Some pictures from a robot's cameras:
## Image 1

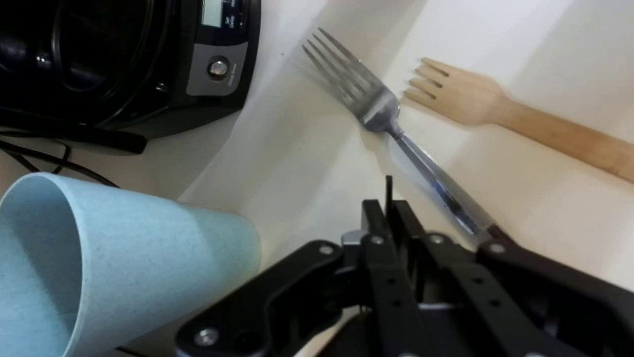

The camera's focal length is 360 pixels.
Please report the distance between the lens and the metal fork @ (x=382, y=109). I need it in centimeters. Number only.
21.1
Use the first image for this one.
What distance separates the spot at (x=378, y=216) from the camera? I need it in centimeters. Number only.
14.8
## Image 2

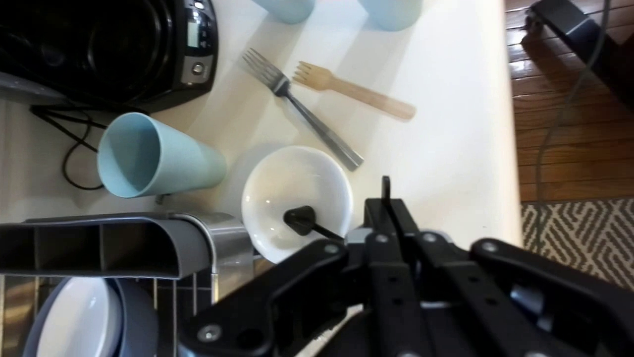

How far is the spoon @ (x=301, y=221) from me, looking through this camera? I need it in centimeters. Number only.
40.4
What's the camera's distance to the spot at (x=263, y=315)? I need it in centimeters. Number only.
9.1
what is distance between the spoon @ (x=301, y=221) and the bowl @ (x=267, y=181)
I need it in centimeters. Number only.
6.5
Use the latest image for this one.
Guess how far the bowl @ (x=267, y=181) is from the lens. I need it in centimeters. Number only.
42.7
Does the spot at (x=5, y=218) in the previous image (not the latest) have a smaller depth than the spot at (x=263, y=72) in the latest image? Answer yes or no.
yes
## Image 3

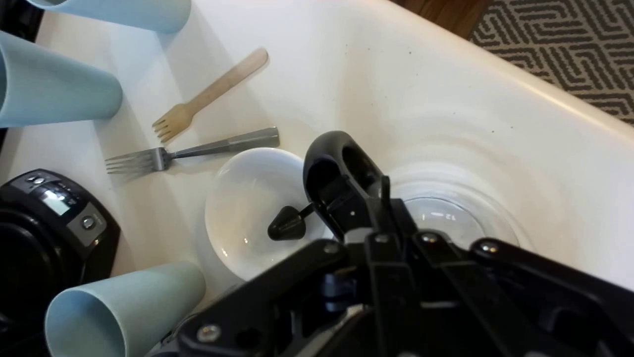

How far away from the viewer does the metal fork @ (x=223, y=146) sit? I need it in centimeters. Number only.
37.7
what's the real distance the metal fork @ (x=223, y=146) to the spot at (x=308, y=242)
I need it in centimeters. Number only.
13.2
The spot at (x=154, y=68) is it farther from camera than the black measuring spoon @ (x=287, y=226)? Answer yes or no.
yes
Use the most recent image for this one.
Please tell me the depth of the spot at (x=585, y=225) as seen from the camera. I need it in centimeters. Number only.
29.0
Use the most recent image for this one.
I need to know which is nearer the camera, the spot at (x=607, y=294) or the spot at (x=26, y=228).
spot at (x=607, y=294)
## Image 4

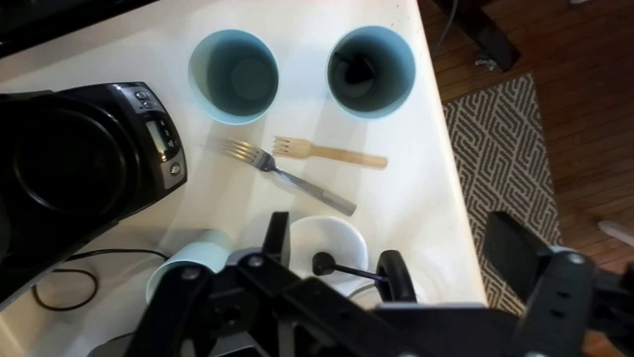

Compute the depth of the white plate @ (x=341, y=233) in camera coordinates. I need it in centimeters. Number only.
49.6
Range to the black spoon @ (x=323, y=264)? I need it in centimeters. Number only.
50.8
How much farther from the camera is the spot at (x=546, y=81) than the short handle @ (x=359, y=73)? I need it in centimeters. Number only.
95.6
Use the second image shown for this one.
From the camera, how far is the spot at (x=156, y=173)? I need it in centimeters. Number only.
35.3
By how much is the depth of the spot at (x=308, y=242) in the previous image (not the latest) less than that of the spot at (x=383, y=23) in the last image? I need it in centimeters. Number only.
10.0
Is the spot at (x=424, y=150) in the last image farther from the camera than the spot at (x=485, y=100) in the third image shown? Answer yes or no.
yes
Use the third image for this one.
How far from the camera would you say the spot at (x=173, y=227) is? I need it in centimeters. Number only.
41.8
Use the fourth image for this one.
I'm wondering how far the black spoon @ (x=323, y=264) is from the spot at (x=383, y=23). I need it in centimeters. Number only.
32.6
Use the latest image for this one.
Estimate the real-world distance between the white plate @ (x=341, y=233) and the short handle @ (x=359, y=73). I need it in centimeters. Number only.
21.1
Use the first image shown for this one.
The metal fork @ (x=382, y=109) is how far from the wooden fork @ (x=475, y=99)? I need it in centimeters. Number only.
5.0
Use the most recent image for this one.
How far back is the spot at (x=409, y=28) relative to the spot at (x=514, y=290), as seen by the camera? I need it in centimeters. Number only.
32.0
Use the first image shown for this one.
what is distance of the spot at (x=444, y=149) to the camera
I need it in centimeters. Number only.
19.7
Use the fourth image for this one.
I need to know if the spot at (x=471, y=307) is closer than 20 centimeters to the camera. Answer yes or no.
yes
